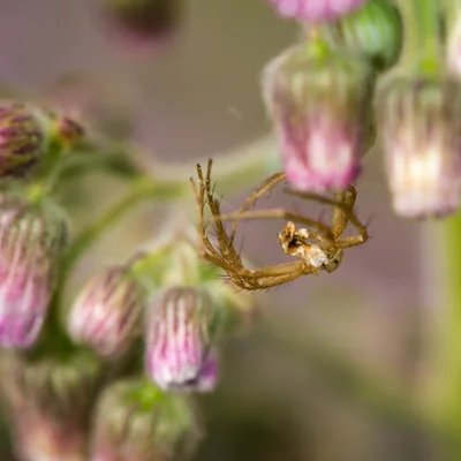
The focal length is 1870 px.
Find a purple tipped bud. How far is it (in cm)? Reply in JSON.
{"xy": [319, 114], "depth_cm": 10.2}
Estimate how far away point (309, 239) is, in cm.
12.1
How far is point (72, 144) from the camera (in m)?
0.118
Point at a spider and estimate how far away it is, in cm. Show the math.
Position in the image: (292, 239)
Opposite edges: (197, 227), (365, 239)
Size in pixels = sqrt((365 - 197)^2 + (239 - 227)^2) = 168 px
Real size: about 1.1 cm
Depth = focal length * real size / size in pixels = 1870 * 1.1 / 168 = 12.2 cm
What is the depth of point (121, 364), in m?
0.121
